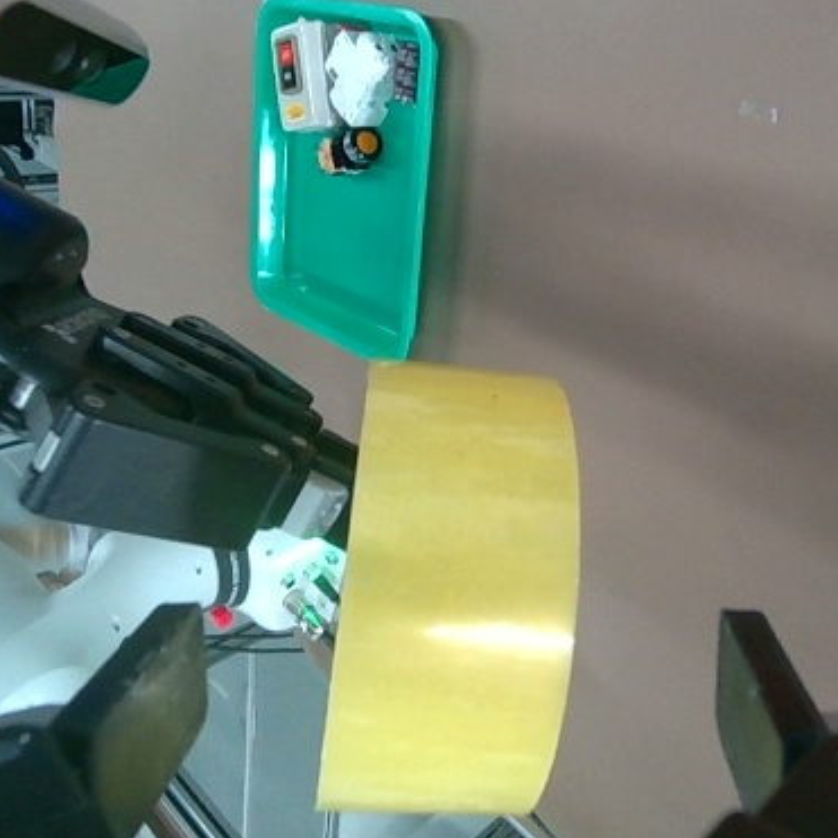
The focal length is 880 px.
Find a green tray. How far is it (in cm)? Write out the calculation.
Pixel: (333, 238)
Edge pixels: (329, 337), (349, 1)
Apparent size = sqrt((349 - 329)**2 + (337 - 1)**2) = 337 px
True size ~ 33.4 cm
Distance = focal length * true size / apparent size = 880 * 33.4 / 337 = 87.2 cm
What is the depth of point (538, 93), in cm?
70.9
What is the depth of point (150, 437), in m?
0.25
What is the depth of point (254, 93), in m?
0.94
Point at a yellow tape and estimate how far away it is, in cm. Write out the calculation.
Pixel: (459, 599)
Edge pixels: (347, 583), (574, 610)
Apparent size = sqrt((574 - 347)**2 + (610 - 583)**2) = 229 px
True size ~ 5.6 cm
Distance = focal length * true size / apparent size = 880 * 5.6 / 229 = 21.5 cm
